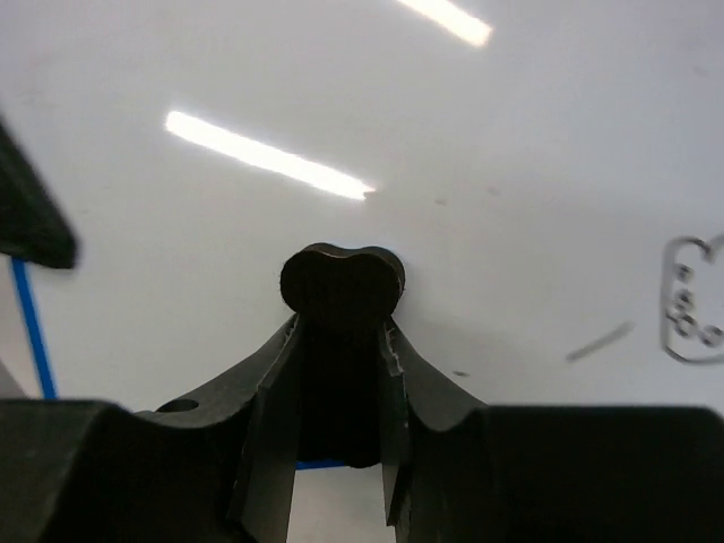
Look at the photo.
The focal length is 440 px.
Operator: From the camera, how far is the spot at pixel column 241, row 499? Roughly is fine.
Robot: Approximately 6 centimeters.
Operator: Guess how far the spot at pixel column 55, row 411 is from the lens. Roughly is fine.
Robot: Approximately 3 centimeters.
Operator: In this image, which is closer: the spot at pixel column 66, row 387 or the spot at pixel column 131, row 475?
Robot: The spot at pixel column 131, row 475.
Operator: Under 7 centimeters from the camera, the spot at pixel column 268, row 152? (yes/no)
Robot: No.
